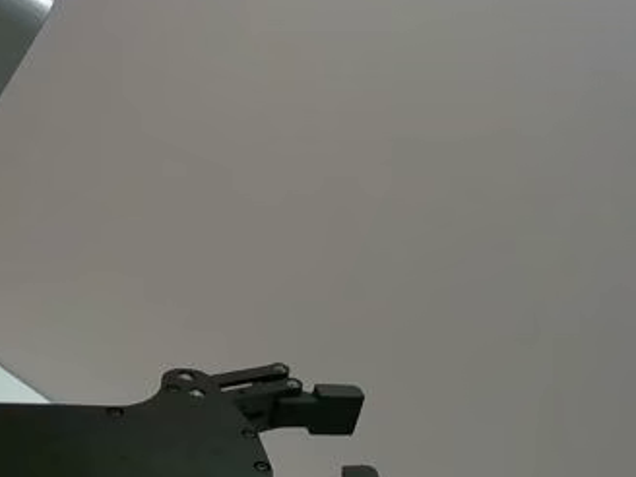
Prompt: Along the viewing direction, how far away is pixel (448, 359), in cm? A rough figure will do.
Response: about 45 cm

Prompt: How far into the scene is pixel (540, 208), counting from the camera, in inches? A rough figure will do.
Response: about 17 in

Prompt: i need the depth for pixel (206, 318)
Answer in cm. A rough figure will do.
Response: about 57 cm

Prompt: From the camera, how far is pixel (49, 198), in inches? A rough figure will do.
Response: about 27 in

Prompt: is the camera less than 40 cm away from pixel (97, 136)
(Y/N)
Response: N

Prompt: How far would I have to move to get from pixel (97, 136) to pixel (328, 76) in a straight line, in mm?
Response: about 242 mm

